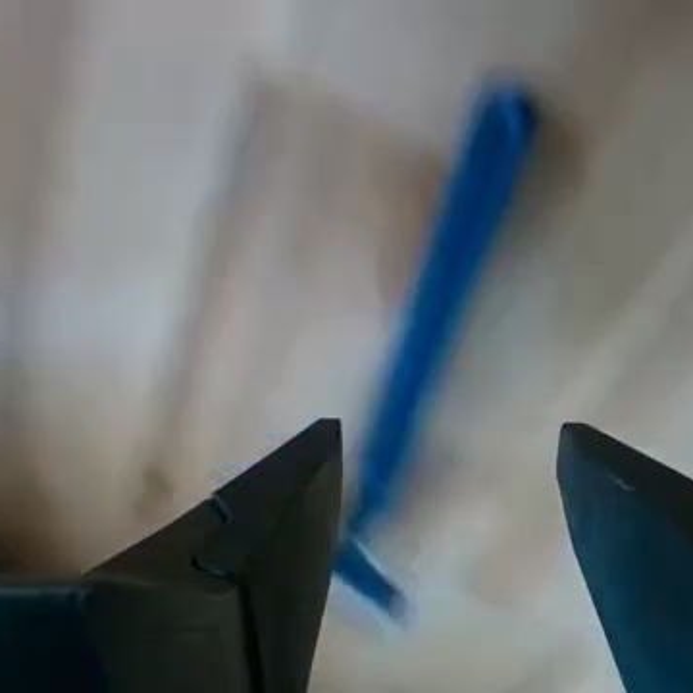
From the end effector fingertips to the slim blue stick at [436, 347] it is 4 centimetres.
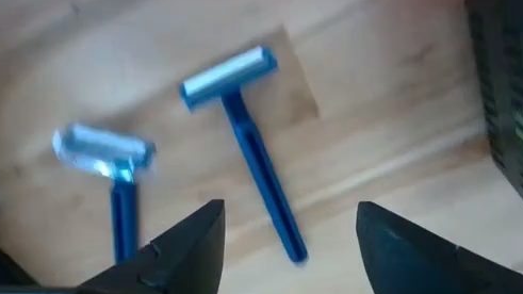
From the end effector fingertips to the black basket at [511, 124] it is 11 centimetres.
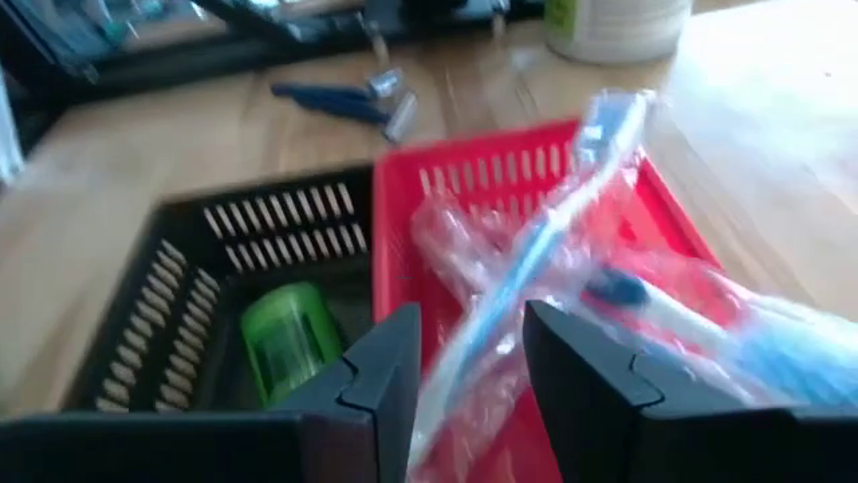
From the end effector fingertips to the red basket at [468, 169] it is 11 centimetres.
